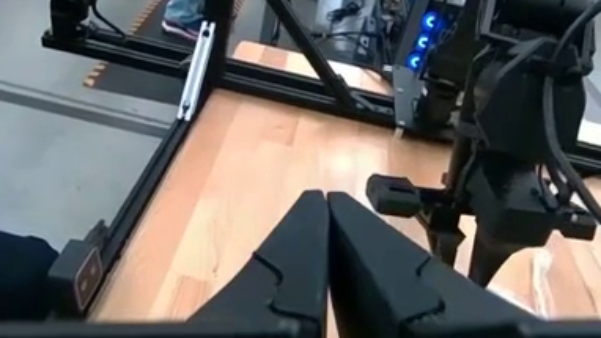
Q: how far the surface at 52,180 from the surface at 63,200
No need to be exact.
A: 0.1 m
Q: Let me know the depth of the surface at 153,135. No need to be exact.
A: 2.0 m
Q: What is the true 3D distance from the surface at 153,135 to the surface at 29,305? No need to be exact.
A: 1.3 m
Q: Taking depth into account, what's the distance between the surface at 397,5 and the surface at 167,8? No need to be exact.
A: 1.3 m
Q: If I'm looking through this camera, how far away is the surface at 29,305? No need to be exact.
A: 0.7 m
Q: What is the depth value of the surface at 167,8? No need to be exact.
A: 2.7 m
